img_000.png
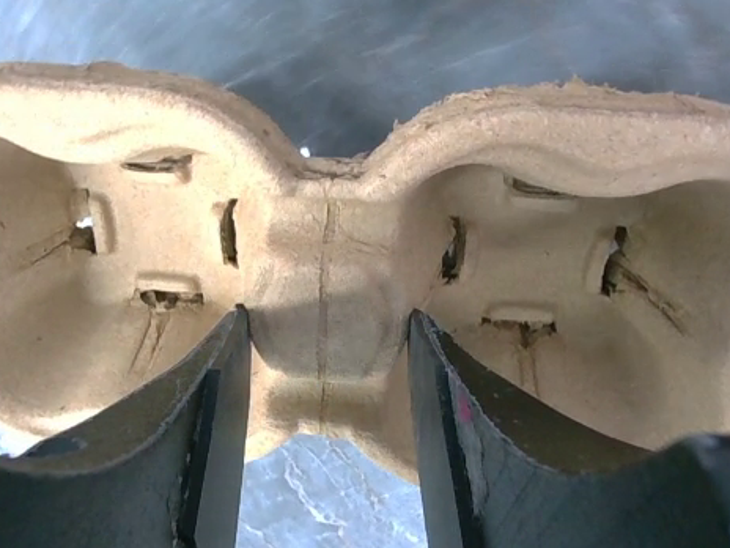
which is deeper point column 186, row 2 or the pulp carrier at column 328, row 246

point column 186, row 2

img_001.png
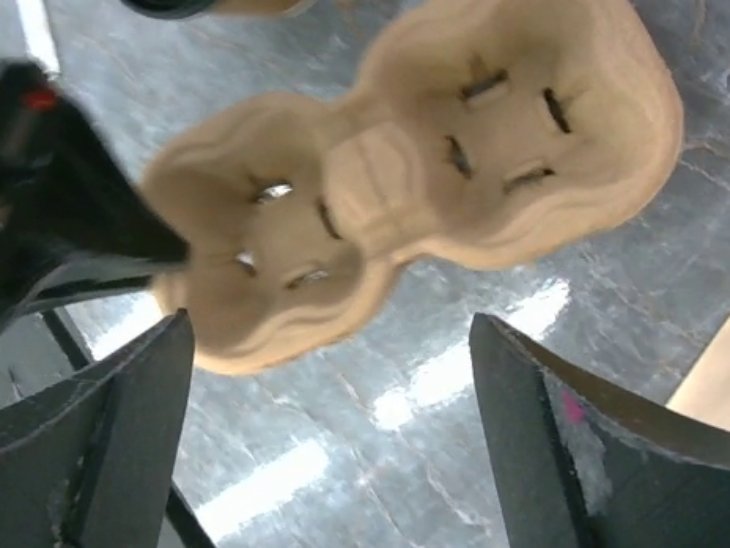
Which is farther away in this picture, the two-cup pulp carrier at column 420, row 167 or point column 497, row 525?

point column 497, row 525

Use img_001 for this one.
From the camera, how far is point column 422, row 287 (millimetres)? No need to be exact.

325

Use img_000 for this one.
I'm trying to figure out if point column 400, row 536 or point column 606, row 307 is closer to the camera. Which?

point column 606, row 307

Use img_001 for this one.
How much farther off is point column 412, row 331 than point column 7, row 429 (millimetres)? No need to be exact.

252

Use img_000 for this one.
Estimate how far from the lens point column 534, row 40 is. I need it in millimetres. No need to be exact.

183

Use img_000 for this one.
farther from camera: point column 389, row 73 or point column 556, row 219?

point column 389, row 73

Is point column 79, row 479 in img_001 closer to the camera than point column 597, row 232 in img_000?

yes

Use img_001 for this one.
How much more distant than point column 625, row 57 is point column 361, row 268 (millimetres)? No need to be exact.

34

